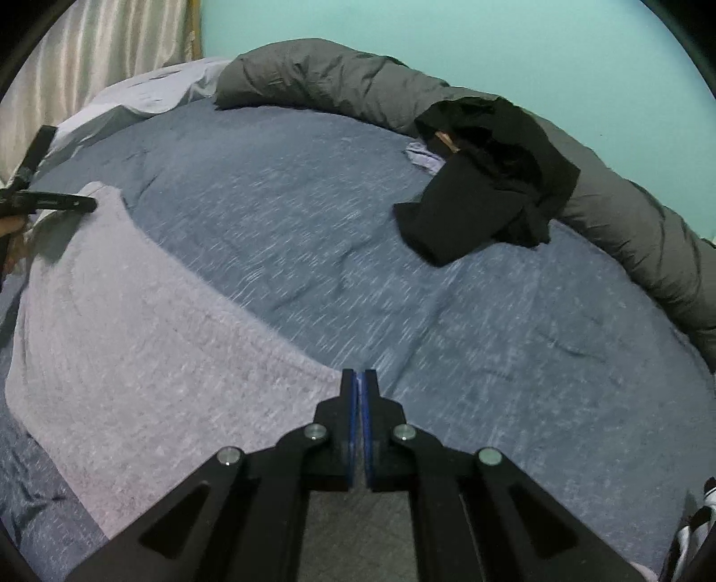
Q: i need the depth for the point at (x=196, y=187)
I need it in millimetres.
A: 315 mm
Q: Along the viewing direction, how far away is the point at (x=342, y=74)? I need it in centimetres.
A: 51.1 cm
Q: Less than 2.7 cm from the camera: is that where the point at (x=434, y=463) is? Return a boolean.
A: False
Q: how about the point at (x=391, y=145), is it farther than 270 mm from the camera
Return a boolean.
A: True
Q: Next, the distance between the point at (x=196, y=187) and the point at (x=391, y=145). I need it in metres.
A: 0.385 m
